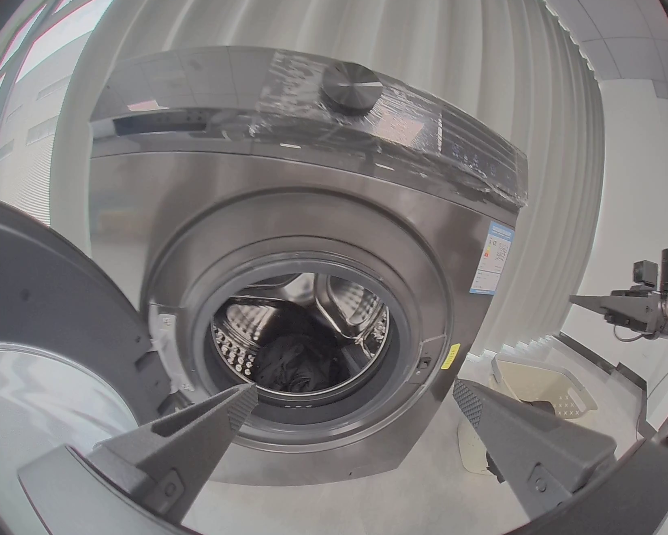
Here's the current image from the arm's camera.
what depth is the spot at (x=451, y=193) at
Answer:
Relative to the camera, the spot at (x=451, y=193) sits at a depth of 0.220 m.
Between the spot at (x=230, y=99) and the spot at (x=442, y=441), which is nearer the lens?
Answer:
Looking at the spot at (x=442, y=441) and the spot at (x=230, y=99), what sits nearer the lens is the spot at (x=230, y=99).
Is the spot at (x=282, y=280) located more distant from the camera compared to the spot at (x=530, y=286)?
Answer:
no
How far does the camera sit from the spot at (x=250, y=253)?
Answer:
Looking through the camera, the spot at (x=250, y=253) is about 0.216 m away.
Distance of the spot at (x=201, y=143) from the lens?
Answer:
The spot at (x=201, y=143) is at a depth of 0.164 m.
